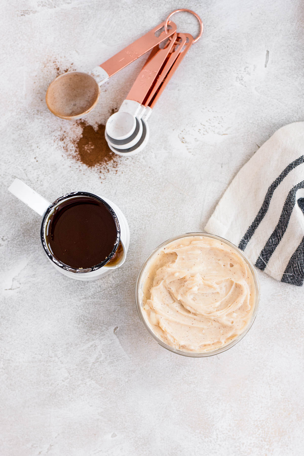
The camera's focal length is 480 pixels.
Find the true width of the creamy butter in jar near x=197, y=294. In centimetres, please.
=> 9.8 centimetres.
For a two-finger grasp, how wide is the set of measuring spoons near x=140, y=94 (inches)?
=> 3.0 inches.
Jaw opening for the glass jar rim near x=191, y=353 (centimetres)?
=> 10.0 centimetres.
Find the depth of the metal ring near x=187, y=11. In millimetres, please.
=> 430 millimetres.
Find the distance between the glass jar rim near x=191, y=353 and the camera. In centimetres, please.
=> 37.8 centimetres.
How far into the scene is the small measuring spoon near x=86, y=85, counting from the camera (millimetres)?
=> 424 millimetres.
